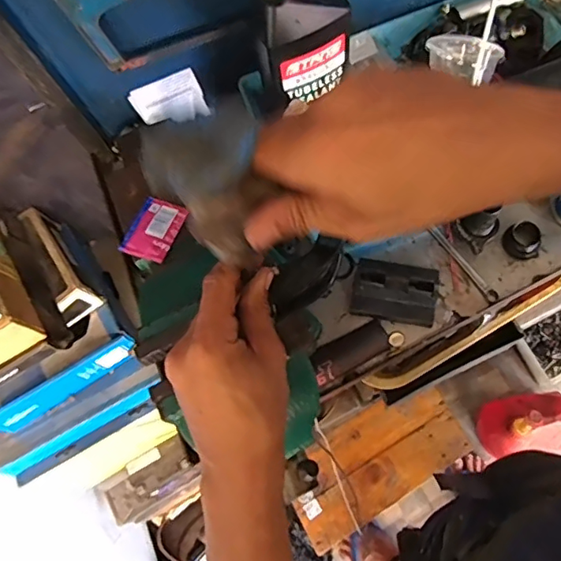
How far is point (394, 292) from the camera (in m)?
0.56
